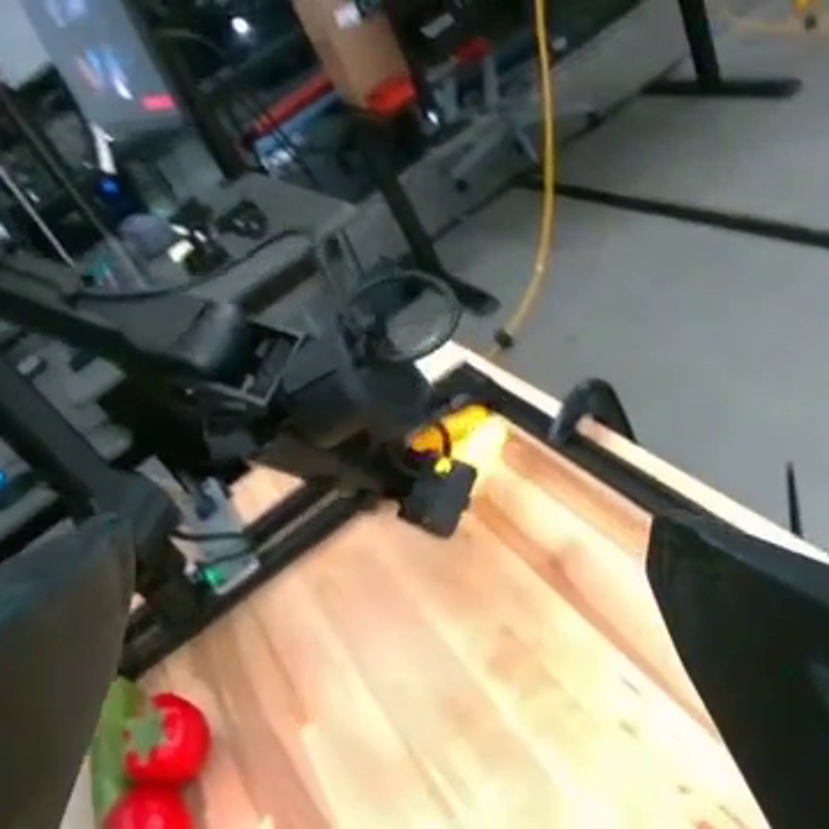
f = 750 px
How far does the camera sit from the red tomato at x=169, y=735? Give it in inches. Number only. 22.4
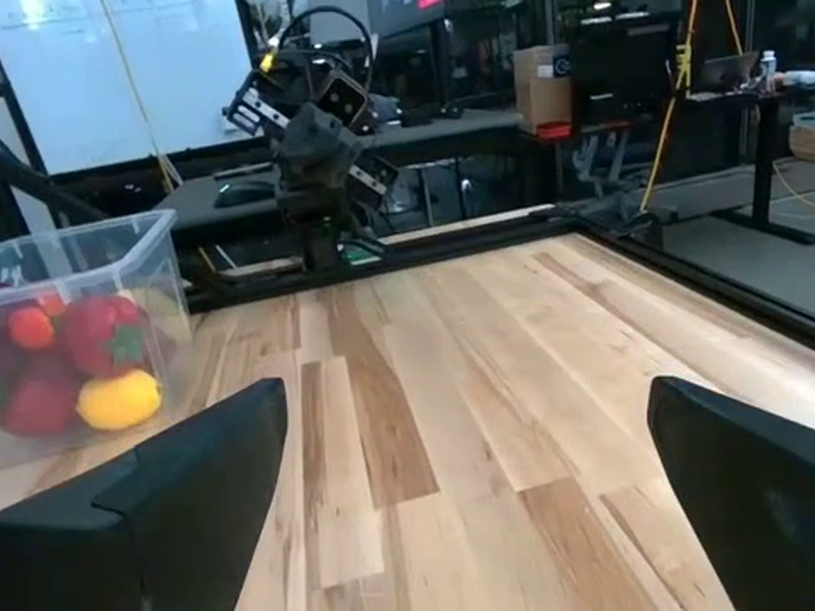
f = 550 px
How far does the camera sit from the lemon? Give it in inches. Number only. 18.2
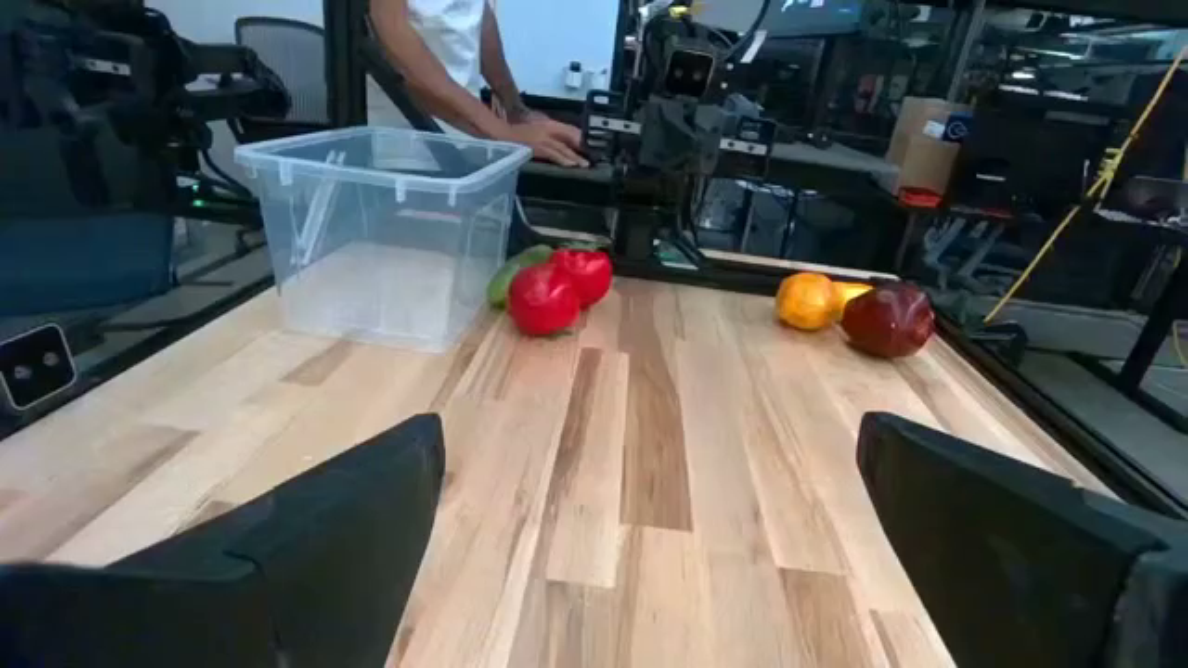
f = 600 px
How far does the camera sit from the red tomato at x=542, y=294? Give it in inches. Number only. 21.2
